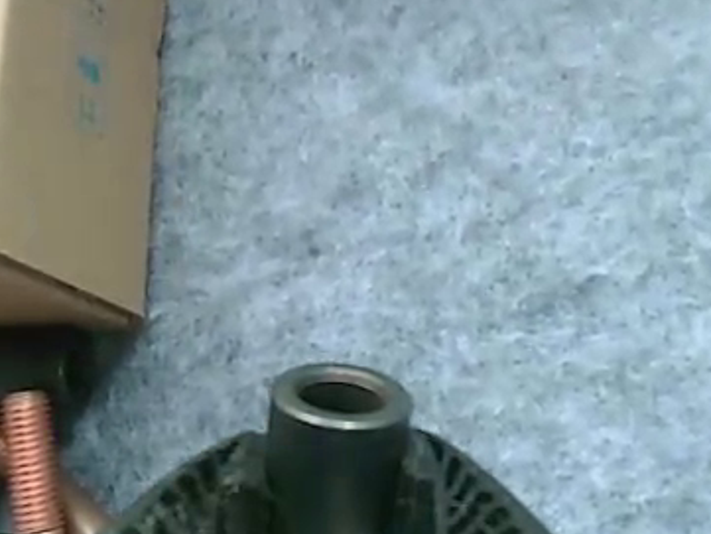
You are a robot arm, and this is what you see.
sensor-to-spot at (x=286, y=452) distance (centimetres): 11.1
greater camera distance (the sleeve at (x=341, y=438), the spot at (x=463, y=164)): spot at (x=463, y=164)
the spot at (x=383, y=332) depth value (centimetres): 17.4
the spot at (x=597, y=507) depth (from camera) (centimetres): 15.1
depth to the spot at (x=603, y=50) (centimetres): 17.4
